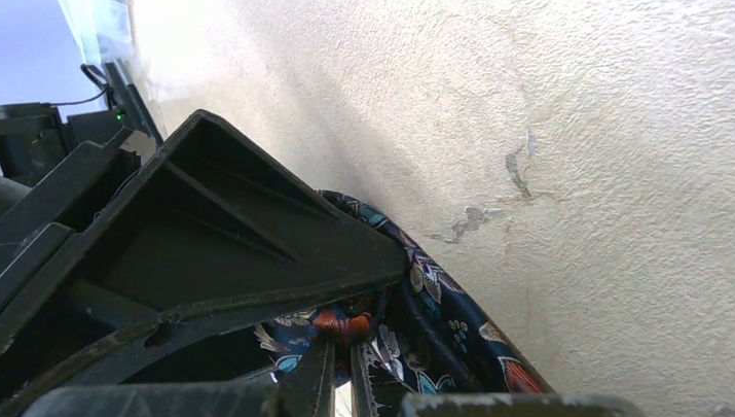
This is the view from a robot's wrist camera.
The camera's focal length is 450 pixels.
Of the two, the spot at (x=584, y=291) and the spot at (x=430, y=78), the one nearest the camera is the spot at (x=584, y=291).
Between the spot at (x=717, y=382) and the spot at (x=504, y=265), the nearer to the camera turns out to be the spot at (x=717, y=382).
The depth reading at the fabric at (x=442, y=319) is 13.2 centimetres.
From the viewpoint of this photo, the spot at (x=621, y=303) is 9.6 centimetres away.
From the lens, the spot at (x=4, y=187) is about 12.7 centimetres away.
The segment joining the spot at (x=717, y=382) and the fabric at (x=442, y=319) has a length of 6.5 centimetres.
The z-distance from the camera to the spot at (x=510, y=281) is 12.1 centimetres.
